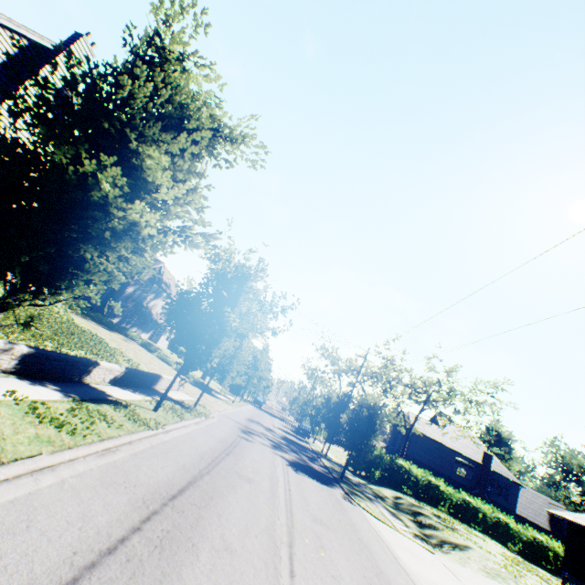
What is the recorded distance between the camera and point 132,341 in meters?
29.8

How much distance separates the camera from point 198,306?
40.1ft

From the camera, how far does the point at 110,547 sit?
3889 mm

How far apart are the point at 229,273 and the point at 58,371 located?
6551mm

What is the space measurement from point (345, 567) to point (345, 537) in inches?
90.4

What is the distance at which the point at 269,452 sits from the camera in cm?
1612

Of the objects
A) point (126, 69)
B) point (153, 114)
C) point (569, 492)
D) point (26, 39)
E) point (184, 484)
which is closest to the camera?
point (153, 114)

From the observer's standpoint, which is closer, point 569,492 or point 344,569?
point 344,569

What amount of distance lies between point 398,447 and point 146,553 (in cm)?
4403

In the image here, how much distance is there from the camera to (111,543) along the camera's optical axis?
13.0ft

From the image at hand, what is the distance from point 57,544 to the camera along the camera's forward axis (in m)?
3.51

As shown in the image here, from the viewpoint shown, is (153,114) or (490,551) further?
(490,551)

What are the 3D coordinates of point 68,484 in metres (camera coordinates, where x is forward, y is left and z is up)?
(4.68, 3.59, -3.08)

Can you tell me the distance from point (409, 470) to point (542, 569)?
1354 centimetres

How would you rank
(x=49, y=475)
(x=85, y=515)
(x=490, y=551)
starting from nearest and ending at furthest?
1. (x=85, y=515)
2. (x=49, y=475)
3. (x=490, y=551)

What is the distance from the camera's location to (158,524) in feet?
16.1

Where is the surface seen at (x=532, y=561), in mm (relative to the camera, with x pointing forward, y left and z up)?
(27891, -22879, -25668)

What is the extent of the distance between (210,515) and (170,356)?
35.3 meters

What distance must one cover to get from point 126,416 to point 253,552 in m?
5.68

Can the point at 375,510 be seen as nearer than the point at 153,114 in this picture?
No

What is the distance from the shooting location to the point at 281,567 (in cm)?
555

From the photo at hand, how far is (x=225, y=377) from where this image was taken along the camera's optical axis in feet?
58.5

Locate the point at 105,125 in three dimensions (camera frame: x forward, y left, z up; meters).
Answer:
(3.81, 2.44, 2.17)
